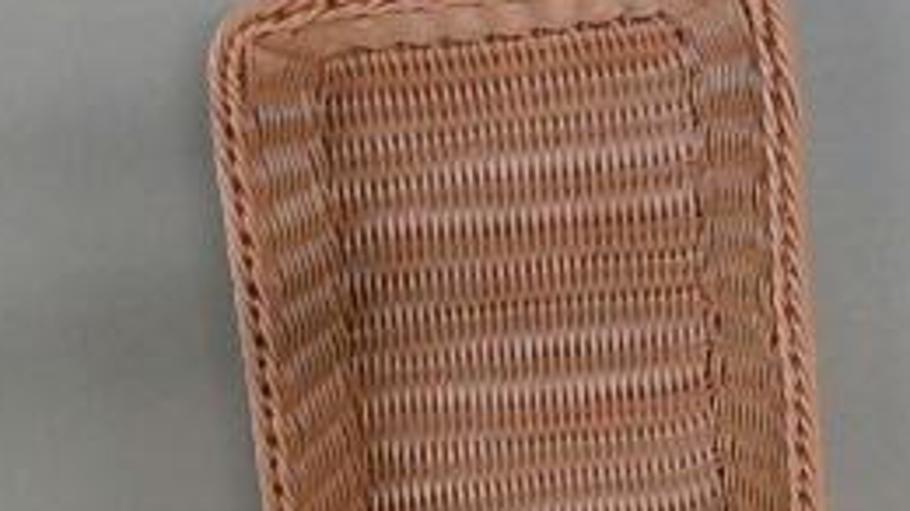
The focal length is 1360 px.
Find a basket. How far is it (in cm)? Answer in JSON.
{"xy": [509, 183], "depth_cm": 62.7}
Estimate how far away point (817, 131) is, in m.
0.625
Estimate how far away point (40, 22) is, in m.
0.623
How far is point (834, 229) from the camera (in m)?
0.632
